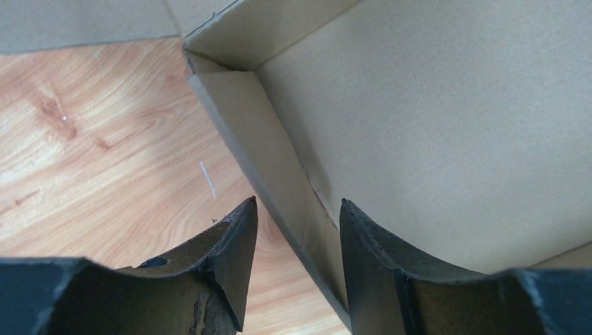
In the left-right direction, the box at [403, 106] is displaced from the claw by 6 centimeters right.
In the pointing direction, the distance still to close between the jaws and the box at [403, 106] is 5 centimeters.
